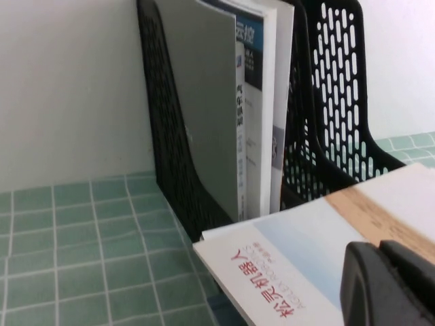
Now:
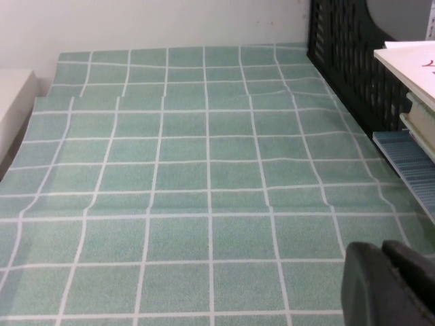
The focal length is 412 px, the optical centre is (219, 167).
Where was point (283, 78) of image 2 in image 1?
[134, 213]
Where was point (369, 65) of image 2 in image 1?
[203, 214]
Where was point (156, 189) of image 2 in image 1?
out of view
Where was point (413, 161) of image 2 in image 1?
out of view
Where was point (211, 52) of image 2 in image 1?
[60, 191]
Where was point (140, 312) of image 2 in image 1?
out of view
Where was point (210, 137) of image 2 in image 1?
[59, 301]
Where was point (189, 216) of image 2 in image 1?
out of view
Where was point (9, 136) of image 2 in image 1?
out of view
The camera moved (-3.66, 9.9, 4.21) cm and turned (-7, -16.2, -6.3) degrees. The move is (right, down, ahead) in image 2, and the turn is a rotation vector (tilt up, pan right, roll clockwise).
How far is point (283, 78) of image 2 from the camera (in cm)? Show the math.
Match in image 1: (134, 213)
Lens distortion: small
Corrected for the turn = (134, 213) rotated by (7, 16.2, 6.3) degrees = (250, 159)
Parallax in y = 159 − 78 = 81 px
Pixels from centre = 159 − 167 = -8 px
Depth = (focal length × move down − pixels from centre × move ahead) / parallax = (412 × 9.9 − (-8) × 4.21) / 81 = (4078.8 − (-33.68)) / 81 = 4112.48 / 81 = 50.8 cm
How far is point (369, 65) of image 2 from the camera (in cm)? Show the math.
Match in image 1: (203, 214)
Lens distortion: small
Corrected for the turn = (203, 214) rotated by (7, 16.2, 6.3) degrees = (319, 168)
Parallax in y = 168 − 65 = 103 px
Pixels from centre = 168 − 167 = 1 px
Depth = (focal length × move down − pixels from centre × move ahead) / parallax = (412 × 9.9 − 1 × 4.21) / 103 = (4078.8 − 4.21) / 103 = 4074.59 / 103 = 39.6 cm
